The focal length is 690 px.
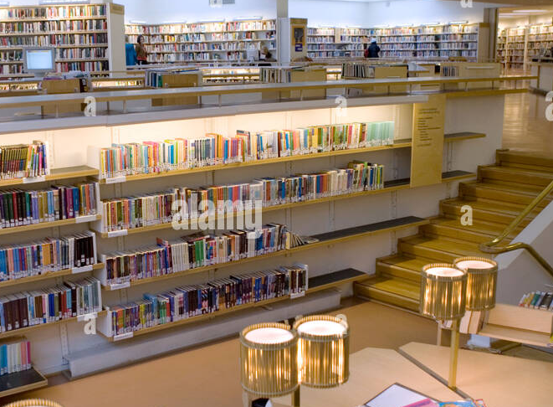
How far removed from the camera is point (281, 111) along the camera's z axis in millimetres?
6666

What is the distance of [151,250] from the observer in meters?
5.73

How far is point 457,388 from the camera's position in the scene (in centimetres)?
365

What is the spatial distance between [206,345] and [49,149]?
87.4 inches

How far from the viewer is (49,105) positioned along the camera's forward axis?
563 centimetres

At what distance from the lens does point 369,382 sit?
370 cm

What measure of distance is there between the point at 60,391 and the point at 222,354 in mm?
1440

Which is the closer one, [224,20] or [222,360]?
[222,360]

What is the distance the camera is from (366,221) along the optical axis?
7808 mm

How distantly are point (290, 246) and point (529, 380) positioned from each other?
3207mm

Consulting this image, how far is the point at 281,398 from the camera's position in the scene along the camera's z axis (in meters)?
3.65

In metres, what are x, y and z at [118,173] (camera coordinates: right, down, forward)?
(-1.25, -0.23, 5.43)

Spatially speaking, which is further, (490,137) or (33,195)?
(490,137)

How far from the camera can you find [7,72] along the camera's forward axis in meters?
13.1

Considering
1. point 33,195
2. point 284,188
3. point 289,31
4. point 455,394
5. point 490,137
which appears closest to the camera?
point 455,394

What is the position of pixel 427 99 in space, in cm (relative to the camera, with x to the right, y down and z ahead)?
(162, -111, 778)

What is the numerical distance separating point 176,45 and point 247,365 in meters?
18.8

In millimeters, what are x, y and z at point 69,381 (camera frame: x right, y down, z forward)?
(-1664, 1430, 5389)

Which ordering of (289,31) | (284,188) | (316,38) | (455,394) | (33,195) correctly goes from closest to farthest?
(455,394)
(33,195)
(284,188)
(289,31)
(316,38)

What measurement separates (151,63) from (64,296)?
14704 mm

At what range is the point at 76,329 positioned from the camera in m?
5.63

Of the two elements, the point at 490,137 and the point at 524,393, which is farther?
the point at 490,137

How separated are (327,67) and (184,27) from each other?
7929 millimetres
